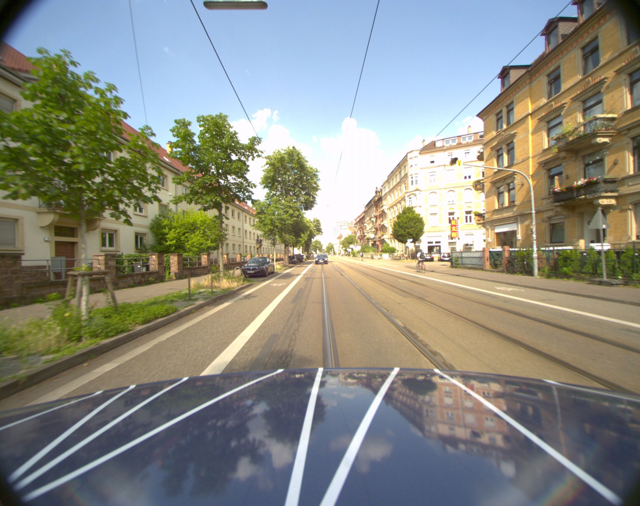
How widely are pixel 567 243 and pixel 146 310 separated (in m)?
24.3

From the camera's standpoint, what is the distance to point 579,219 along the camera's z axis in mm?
14970

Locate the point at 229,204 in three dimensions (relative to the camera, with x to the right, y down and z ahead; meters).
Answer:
(-4.45, -2.48, 10.86)

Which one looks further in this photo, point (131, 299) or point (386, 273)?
point (386, 273)

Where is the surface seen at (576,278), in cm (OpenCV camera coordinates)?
(1124, 100, 988)

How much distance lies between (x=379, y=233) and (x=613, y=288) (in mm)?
59389

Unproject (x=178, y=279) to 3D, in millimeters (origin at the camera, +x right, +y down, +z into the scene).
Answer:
(-8748, 1454, 13738)

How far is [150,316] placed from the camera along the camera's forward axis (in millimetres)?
5415

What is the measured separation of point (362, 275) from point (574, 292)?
10.7 m

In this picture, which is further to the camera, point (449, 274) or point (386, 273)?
point (386, 273)

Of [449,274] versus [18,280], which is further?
[449,274]

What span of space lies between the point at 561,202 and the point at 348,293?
16.7 m

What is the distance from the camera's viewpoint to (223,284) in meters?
10.2

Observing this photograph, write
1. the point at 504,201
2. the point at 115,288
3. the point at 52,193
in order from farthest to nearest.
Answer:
the point at 504,201
the point at 115,288
the point at 52,193

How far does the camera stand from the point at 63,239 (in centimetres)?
1299

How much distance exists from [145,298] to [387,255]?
42.7 metres

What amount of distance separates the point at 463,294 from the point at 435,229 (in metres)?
35.5

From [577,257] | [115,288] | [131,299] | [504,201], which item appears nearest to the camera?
[131,299]

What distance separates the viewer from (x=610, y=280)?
8842mm

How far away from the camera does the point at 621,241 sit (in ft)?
42.1

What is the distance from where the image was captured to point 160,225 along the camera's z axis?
61.2ft

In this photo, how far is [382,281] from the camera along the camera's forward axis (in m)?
13.1

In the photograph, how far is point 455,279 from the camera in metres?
13.9
